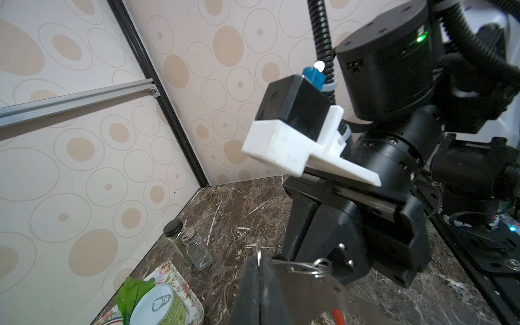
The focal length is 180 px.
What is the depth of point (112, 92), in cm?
53.7
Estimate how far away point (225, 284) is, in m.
0.378
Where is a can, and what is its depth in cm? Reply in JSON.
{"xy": [159, 308], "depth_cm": 30.9}
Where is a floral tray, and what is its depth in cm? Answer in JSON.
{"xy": [166, 274], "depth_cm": 44.7}
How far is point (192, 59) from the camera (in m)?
0.632
